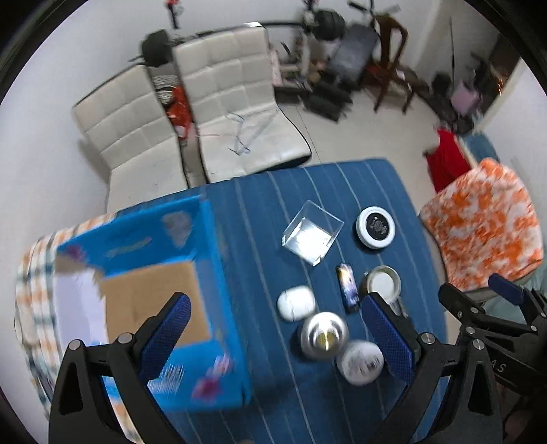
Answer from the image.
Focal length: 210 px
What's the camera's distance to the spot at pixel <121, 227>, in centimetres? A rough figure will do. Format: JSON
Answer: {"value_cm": 24}
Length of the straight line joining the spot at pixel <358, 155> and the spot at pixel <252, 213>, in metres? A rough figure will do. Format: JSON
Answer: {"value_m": 1.27}
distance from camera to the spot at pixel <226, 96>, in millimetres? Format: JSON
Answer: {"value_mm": 773}
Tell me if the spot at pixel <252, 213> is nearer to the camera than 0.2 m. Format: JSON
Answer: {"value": false}
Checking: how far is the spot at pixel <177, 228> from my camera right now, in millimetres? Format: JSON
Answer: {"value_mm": 264}
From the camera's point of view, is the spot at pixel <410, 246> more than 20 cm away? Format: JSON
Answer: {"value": true}
